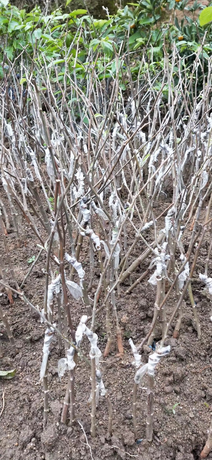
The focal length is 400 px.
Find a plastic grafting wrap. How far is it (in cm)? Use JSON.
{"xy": [46, 351], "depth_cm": 65.3}
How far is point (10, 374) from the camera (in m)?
0.866
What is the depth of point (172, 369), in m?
0.869
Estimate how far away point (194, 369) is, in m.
0.886
